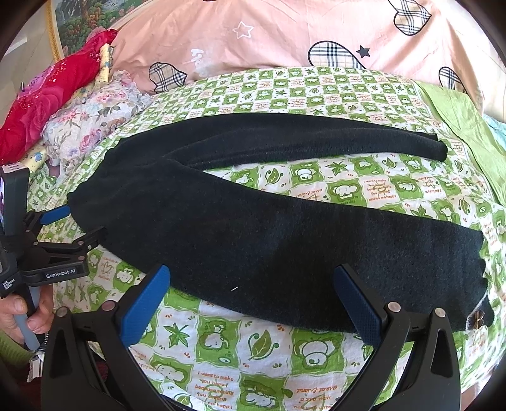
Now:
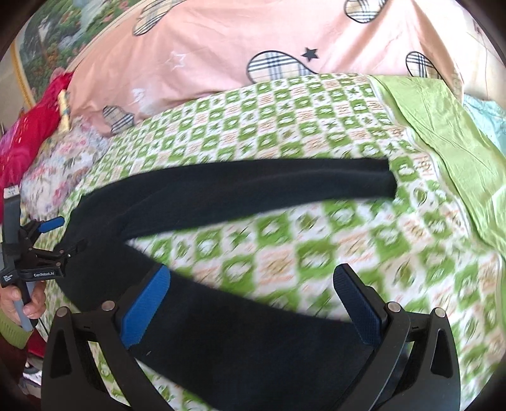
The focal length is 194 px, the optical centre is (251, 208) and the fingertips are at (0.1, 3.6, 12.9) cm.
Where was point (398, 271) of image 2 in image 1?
[459, 202]
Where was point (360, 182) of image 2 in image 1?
[425, 143]
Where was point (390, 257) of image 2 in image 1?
[452, 194]
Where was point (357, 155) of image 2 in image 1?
[412, 130]
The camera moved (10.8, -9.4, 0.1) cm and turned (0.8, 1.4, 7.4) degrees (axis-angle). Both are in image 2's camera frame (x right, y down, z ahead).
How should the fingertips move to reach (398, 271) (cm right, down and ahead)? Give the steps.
Same point in image 1: (459, 202)
Lens distortion: too large to triangulate
Depth by eye: about 13.3 cm
Right of the camera: about 13.4 cm
Down from the camera: about 5.8 cm
Offset = (right, down, depth) - fingertips = (13.4, 5.8, 13.3) - (0.1, 3.6, 12.9) = (13.3, 2.2, 0.4) cm
Is that point where the fingertips would close? no
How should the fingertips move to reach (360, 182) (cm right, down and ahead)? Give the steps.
Same point in image 1: (425, 143)
Lens distortion: too large to triangulate
Depth by eye: about 19.4 cm
Right of the camera: about 12.4 cm
Down from the camera: about -2.9 cm
Offset = (right, down, depth) - fingertips = (12.4, -2.9, 19.4) - (0.1, 3.6, 12.9) = (12.3, -6.5, 6.5) cm
Is that point where the fingertips would close? no
